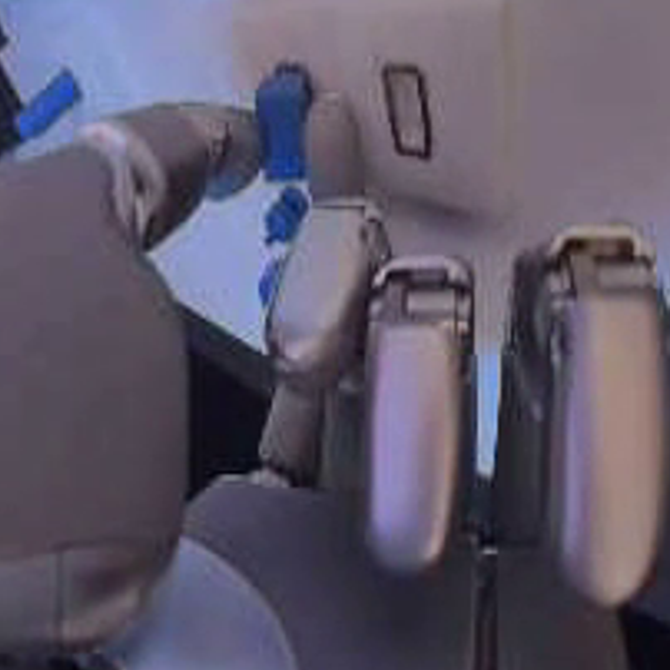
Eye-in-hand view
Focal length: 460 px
Q1. So how far away from us is the small blue peg seen at <283, 121> in this picture in cm? Reply in plain English.
A1. That's 12.2 centimeters.

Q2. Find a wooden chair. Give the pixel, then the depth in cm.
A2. I can't see the wooden chair here.

